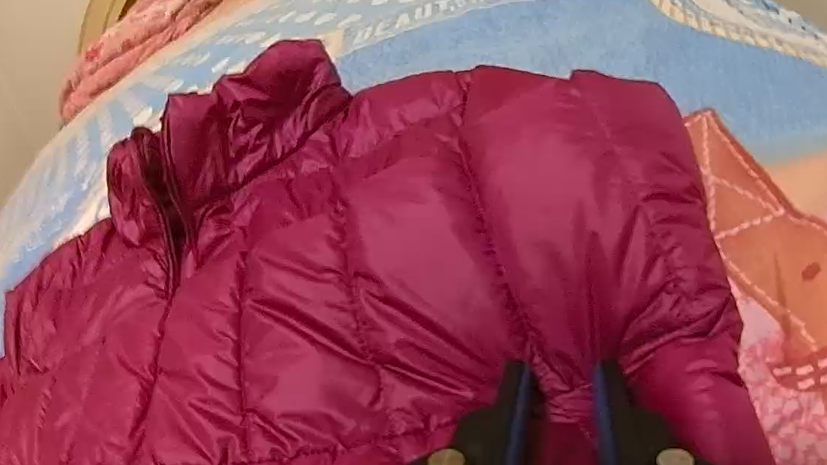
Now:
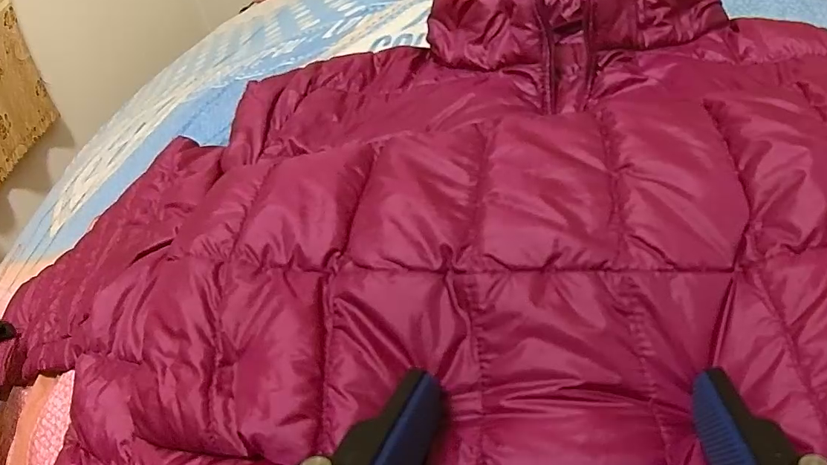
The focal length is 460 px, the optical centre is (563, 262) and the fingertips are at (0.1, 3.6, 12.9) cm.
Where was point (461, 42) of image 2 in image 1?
[122, 217]
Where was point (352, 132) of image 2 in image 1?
[57, 344]
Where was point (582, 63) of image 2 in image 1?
[187, 228]
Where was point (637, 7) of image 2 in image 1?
[225, 141]
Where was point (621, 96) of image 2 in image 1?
[213, 259]
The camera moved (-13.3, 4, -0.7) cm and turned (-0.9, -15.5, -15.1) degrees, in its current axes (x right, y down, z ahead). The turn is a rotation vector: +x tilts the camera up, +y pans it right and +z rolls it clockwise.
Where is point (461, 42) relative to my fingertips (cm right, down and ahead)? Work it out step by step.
In image 1: (122, 217)
Lens distortion: too large to triangulate
Depth by eye ~ 25.2 cm
Right of the camera ~ -6.3 cm
Down from the camera ~ -13.4 cm
From the fingertips = (right, down, depth) - fingertips = (-6.3, -13.4, 25.2) - (0.1, 3.6, 12.9) = (-6.4, -17.0, 12.3) cm
Is that point where the fingertips would close? no
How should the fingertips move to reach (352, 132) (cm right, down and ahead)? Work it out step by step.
In image 1: (57, 344)
Lens distortion: too large to triangulate
Depth by eye ~ 21.3 cm
Right of the camera ~ -10.9 cm
Down from the camera ~ -6.7 cm
From the fingertips = (right, down, depth) - fingertips = (-10.9, -6.7, 21.3) - (0.1, 3.6, 12.9) = (-11.0, -10.3, 8.4) cm
Is that point where the fingertips would close? no
